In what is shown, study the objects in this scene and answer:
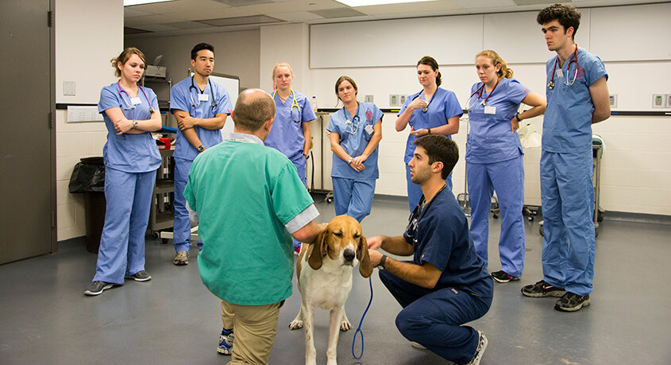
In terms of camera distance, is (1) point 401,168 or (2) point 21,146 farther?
(1) point 401,168

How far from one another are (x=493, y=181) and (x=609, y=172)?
3.44 metres

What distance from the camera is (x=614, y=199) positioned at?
6.42 metres

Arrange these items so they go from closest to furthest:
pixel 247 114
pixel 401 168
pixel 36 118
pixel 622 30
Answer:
pixel 247 114 < pixel 36 118 < pixel 622 30 < pixel 401 168

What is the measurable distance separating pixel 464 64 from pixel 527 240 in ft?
9.11

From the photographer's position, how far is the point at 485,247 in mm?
3863

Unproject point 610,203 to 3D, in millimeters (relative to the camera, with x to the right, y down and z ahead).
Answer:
(3290, 247, 6445)

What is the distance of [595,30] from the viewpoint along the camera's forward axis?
6320 mm

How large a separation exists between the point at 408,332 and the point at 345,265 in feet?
1.34

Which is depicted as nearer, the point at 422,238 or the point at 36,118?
the point at 422,238

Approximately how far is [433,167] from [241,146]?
89 centimetres

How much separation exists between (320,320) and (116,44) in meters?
3.27

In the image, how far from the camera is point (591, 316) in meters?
3.12

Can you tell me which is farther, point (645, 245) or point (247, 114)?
point (645, 245)

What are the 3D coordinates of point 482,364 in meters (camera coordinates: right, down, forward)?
(0.68, 0.84, 2.48)

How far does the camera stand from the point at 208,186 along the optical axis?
198 cm

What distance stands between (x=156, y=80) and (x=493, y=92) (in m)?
7.09

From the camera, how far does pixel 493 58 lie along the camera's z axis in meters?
3.68

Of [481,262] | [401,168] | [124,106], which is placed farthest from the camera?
[401,168]

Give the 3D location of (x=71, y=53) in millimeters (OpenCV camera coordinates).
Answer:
(-2172, -1057, 4422)

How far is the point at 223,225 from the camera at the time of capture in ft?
6.37

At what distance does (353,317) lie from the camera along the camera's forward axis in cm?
307

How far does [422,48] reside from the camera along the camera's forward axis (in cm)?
727
